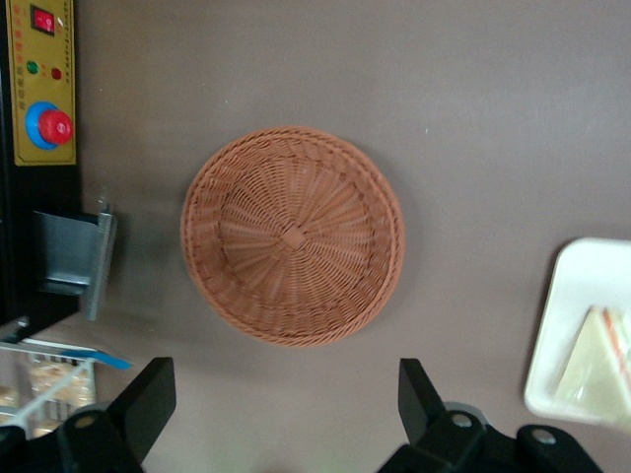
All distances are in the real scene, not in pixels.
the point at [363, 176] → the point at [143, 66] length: 33.7 cm
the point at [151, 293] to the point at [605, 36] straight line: 69.4 cm
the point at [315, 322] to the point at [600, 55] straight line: 47.8 cm
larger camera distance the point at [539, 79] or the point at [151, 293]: the point at [151, 293]
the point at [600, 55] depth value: 44.4 cm
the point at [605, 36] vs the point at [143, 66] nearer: the point at [605, 36]
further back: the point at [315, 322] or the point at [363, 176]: the point at [315, 322]
